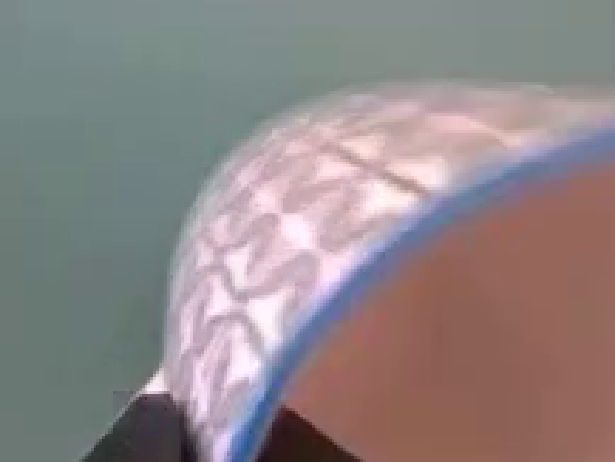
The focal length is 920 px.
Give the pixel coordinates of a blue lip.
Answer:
(539, 378)

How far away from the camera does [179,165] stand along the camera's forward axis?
0.579 feet

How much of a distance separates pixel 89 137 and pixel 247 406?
0.103 m

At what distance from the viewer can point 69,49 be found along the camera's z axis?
0.544 feet

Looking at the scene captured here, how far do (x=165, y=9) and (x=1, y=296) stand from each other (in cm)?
6.3

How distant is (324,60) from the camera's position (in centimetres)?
18.0

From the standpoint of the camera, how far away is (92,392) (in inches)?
7.22

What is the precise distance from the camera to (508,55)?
0.190 metres

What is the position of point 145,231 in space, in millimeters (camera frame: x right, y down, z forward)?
(-32, 0, 178)

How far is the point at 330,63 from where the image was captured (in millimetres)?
181

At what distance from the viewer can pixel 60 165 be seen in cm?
17.1

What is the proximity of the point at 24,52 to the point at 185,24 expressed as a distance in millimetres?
30

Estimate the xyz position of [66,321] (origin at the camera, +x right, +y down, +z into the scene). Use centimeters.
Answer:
(-4.8, 1.8, 17.8)

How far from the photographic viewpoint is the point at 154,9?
0.553 ft

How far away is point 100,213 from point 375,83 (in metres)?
0.058
